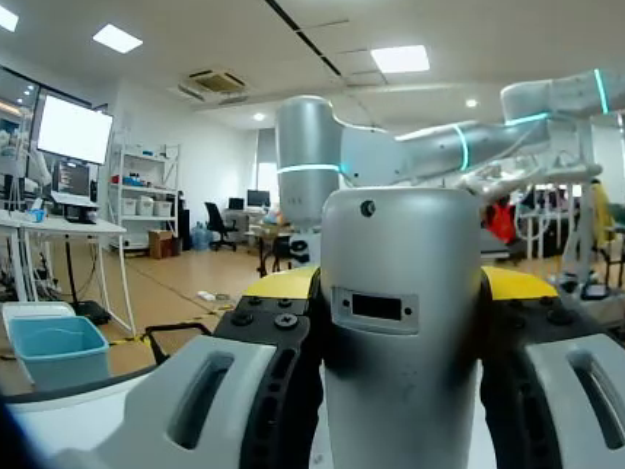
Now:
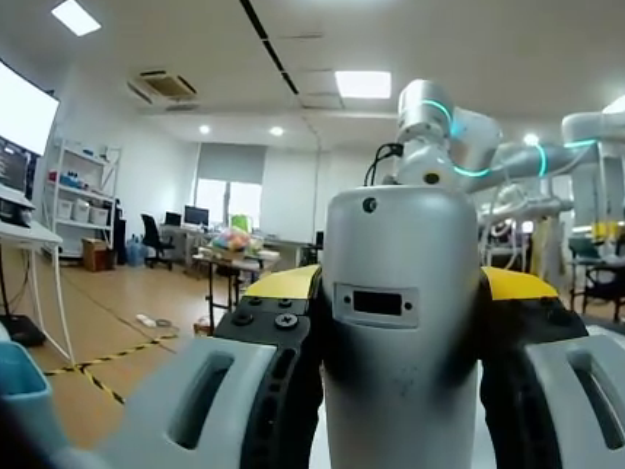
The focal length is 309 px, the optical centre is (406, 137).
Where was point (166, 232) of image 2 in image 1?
[230, 216]
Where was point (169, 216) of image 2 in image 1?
[232, 201]
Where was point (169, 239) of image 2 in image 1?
[233, 223]
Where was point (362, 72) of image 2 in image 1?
[396, 48]
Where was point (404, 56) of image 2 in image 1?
[432, 30]
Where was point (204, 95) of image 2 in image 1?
[253, 86]
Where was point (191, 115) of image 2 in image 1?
[244, 106]
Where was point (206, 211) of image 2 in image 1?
[267, 193]
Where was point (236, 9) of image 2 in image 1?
[263, 8]
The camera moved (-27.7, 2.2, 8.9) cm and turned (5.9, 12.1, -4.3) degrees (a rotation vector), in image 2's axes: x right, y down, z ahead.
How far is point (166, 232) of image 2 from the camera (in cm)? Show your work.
Same point in image 1: (230, 216)
Lens distortion: too large to triangulate
Depth by eye ~ 391.7 cm
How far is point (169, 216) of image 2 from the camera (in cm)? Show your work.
Same point in image 1: (232, 201)
Lens distortion: too large to triangulate
Depth by eye ~ 419.4 cm
